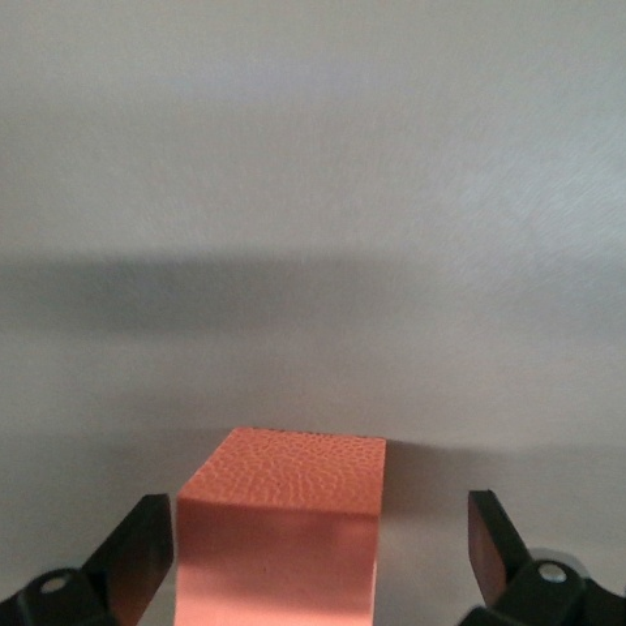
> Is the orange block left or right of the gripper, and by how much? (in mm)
left: 9
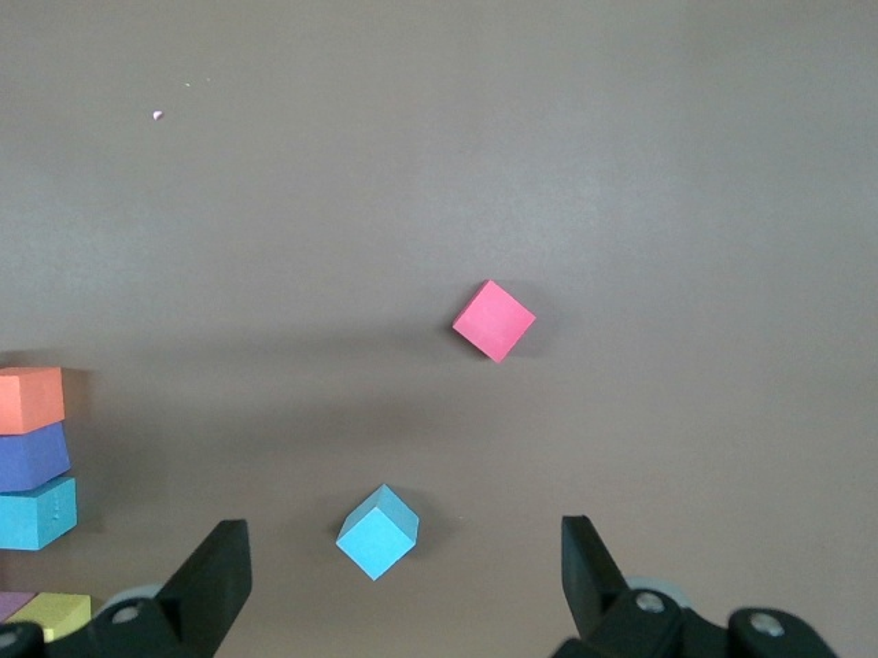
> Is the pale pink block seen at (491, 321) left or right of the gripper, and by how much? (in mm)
right: 62
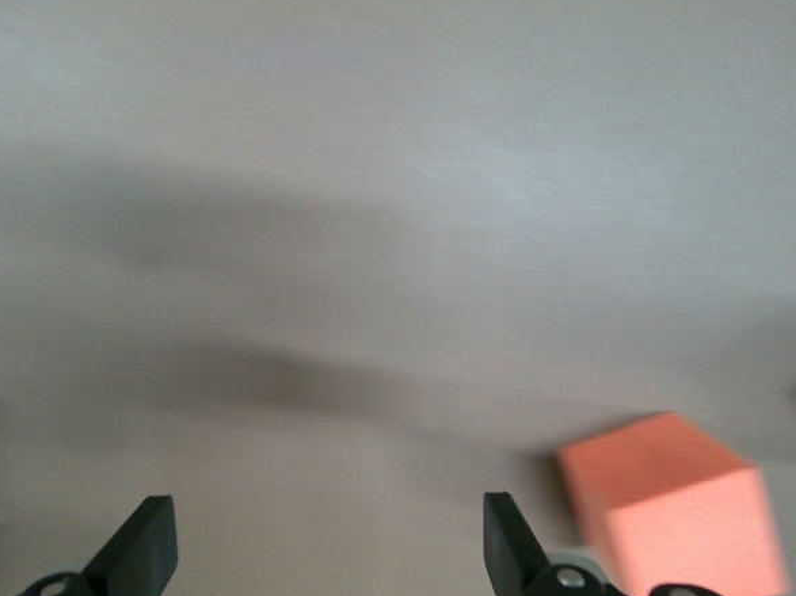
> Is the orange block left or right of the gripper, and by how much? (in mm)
right: 137
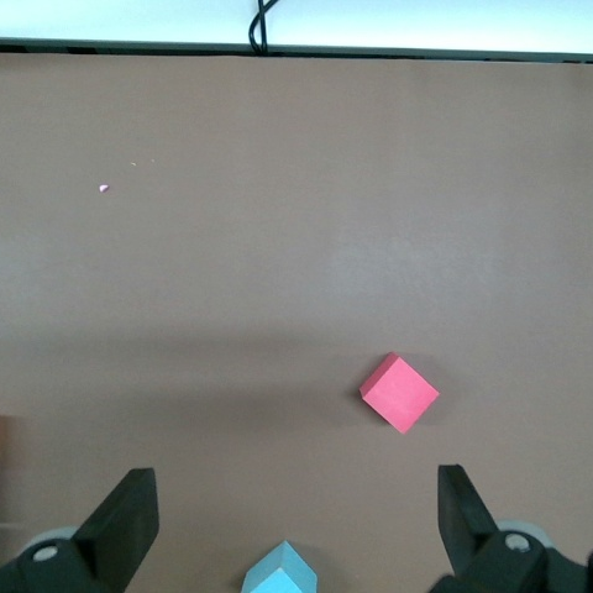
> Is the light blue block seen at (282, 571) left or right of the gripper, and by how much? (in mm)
left: 38
